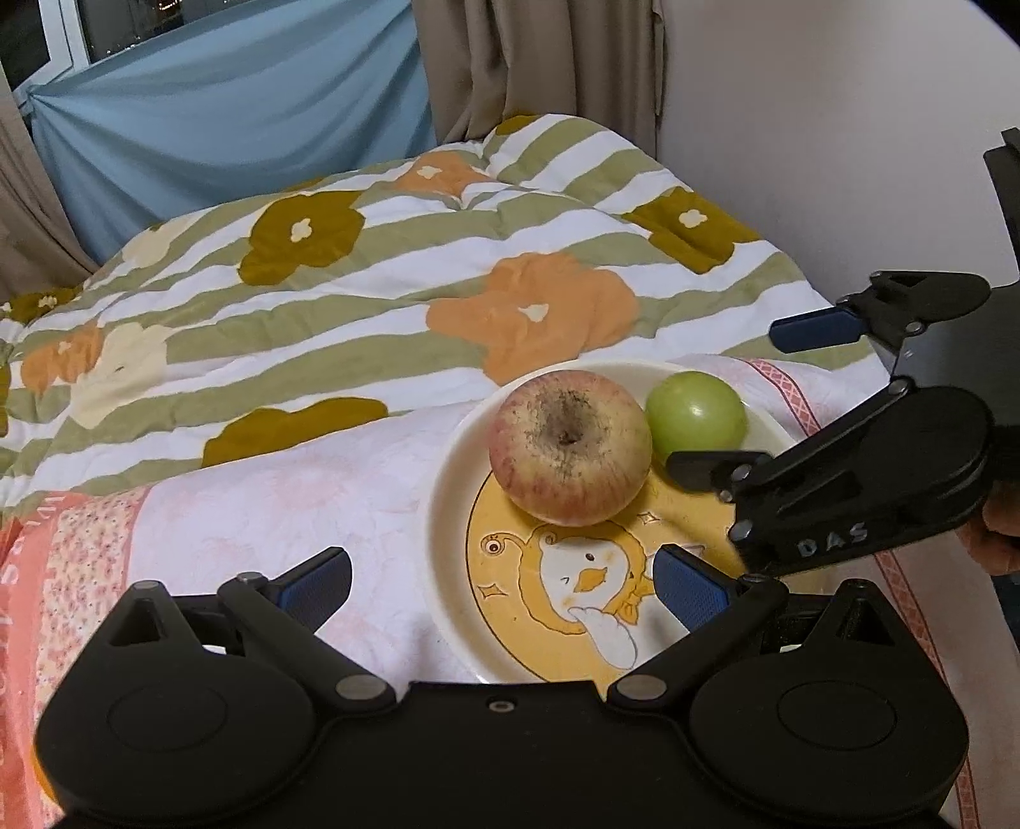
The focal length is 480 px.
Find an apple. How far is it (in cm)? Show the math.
Pixel: (568, 439)
Edge pixels: (488, 448), (651, 448)
Size in the image = 651 - 488 = 163 px
True size ≈ 7.2 cm
Distance = focal length × true size / size in the image = 480 × 7.2 / 163 = 21.2 cm
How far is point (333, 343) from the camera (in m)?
0.600
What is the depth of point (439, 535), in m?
0.215
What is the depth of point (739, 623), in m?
0.077
